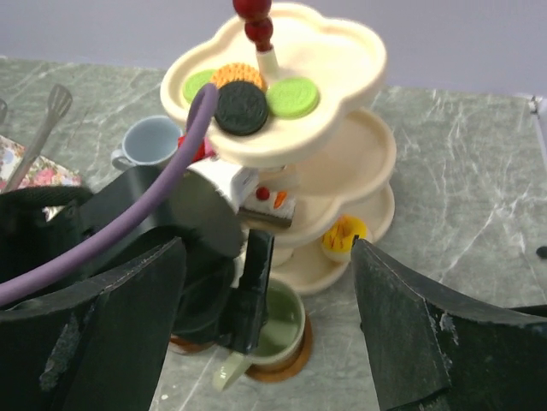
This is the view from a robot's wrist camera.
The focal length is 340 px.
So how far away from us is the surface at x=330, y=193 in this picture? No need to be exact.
15 in
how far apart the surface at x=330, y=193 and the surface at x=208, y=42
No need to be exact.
8 in
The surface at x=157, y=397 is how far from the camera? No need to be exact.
16 in
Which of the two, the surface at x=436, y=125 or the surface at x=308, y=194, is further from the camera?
The surface at x=436, y=125
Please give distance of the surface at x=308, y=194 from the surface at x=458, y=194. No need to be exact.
11 in
